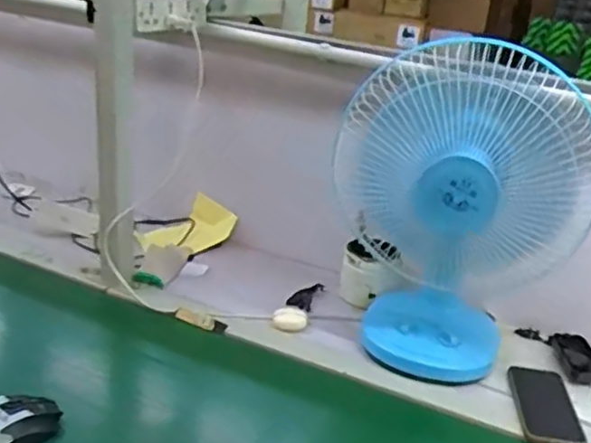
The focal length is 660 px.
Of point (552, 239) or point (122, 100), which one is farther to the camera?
point (122, 100)

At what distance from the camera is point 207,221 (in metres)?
1.277

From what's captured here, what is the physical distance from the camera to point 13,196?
1.371m

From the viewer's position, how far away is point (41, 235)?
4.107 feet

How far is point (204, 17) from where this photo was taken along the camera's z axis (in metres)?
1.115

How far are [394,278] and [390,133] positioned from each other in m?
0.296

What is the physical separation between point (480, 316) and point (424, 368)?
19.1 cm

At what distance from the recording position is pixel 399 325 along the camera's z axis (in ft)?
3.058

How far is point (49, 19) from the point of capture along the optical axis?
1.424 meters

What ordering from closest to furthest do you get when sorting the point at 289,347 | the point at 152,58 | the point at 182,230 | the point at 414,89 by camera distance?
the point at 414,89
the point at 289,347
the point at 152,58
the point at 182,230

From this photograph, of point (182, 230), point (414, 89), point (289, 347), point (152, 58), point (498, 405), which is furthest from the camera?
point (182, 230)

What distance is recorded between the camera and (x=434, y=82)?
2.521 ft

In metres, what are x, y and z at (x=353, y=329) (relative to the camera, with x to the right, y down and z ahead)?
(0.089, 0.166, 1.010)

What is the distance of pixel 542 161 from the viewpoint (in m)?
0.755

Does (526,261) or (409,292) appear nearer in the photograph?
(526,261)

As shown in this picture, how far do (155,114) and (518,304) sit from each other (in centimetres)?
65.3

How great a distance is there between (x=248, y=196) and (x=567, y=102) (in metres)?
0.991

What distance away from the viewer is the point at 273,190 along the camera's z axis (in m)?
1.514

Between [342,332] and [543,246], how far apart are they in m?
0.332

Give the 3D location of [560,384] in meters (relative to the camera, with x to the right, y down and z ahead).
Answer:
(0.378, 0.233, 0.922)

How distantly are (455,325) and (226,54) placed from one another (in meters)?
0.570

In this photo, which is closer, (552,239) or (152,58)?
(552,239)

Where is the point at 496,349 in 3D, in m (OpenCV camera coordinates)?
(0.302, 0.192, 0.978)
